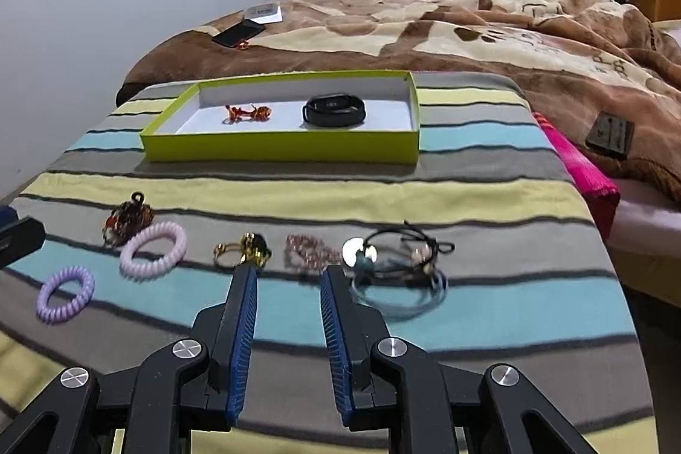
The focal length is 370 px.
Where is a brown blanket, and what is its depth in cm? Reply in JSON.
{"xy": [585, 55], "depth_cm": 66.4}
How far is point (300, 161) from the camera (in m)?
0.339
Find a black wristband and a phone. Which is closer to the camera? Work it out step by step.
Black wristband: at (330, 109), depth ≈ 41.0 cm
Phone: at (246, 30), depth ≈ 102.3 cm
Depths: 41.0 < 102.3
Answer: black wristband
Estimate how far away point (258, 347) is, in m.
0.192
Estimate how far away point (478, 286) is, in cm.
19.8
